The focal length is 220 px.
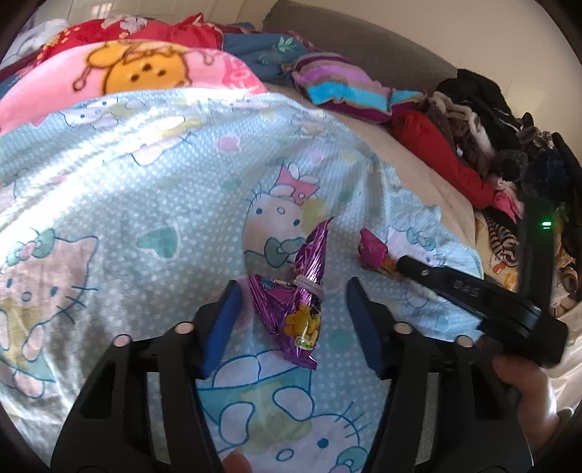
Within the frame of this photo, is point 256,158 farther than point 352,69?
No

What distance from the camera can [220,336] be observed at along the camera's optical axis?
8.1 cm

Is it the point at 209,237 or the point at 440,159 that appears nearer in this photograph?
the point at 209,237

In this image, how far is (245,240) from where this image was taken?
0.516 feet

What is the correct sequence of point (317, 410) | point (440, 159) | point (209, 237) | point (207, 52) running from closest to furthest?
1. point (317, 410)
2. point (209, 237)
3. point (207, 52)
4. point (440, 159)

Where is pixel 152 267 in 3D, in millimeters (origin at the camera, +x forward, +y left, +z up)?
(117, 85, -22)

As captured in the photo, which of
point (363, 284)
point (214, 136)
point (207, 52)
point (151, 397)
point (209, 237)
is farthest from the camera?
point (207, 52)

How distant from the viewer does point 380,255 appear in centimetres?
18.0

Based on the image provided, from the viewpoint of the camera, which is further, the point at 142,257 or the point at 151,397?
the point at 142,257

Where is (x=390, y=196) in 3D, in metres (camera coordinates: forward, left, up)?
(0.285, -0.137, 0.049)

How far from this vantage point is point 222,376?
0.093 meters

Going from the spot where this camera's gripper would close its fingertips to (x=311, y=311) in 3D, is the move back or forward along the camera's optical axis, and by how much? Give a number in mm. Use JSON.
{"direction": "back", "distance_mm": 19}

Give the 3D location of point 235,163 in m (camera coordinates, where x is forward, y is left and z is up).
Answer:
(0.209, 0.054, 0.068)

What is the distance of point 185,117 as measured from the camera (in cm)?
23.4

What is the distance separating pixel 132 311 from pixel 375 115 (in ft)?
2.569

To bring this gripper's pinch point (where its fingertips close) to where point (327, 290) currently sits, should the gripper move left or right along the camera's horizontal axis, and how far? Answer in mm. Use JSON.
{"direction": "right", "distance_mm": 27}

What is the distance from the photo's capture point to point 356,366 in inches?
4.77

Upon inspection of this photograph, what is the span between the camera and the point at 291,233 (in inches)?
7.16

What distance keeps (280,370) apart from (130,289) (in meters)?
0.098

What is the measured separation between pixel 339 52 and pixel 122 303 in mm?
1748

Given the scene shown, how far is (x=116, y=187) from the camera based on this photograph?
137mm

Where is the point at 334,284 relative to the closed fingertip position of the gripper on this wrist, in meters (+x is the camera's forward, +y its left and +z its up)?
(0.030, -0.033, -0.004)

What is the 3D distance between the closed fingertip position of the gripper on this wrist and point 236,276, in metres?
0.034

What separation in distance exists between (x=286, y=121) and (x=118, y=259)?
309 millimetres

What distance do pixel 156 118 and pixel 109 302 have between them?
8.98 inches

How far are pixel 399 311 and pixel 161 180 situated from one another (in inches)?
8.99

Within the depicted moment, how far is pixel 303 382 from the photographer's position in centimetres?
10.7
